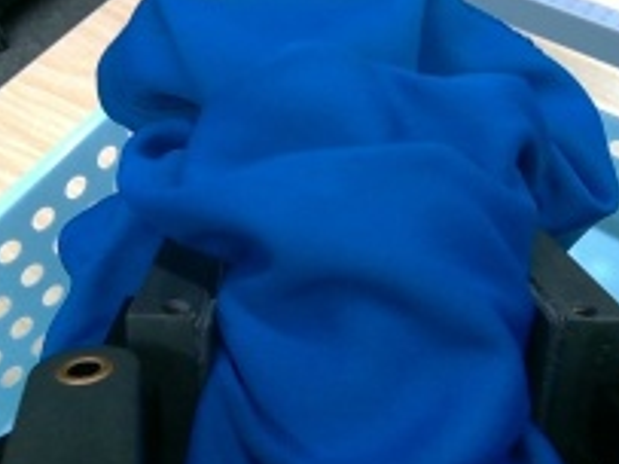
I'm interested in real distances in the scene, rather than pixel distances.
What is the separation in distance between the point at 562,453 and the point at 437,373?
22 millimetres

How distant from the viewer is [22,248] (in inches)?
8.39

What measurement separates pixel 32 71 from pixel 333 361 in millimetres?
336

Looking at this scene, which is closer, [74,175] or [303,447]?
[303,447]

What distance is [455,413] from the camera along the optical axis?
65 millimetres

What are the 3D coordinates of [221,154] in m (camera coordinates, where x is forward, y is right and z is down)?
(0.078, -0.011, -0.009)

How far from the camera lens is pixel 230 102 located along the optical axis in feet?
0.27

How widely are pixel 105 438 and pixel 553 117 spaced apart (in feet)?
0.24

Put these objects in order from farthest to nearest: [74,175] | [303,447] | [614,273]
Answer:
1. [614,273]
2. [74,175]
3. [303,447]

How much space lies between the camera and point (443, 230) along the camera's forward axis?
7.3cm

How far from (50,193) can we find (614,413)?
0.18 m

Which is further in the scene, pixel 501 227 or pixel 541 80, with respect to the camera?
pixel 541 80

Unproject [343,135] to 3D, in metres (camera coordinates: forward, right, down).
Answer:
(0.080, 0.004, -0.012)

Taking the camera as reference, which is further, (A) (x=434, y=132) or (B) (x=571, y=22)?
(B) (x=571, y=22)

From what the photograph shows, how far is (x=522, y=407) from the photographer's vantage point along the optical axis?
0.07 metres

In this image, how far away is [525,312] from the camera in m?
0.08

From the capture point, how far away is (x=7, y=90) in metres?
0.34

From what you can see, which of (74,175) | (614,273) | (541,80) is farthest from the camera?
(614,273)

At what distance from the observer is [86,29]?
36.3 centimetres

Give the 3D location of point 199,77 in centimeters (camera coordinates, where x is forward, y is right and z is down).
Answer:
(8.5, -1.4, -2.0)

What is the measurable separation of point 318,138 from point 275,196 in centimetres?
1.2

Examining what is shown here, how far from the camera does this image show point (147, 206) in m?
0.08
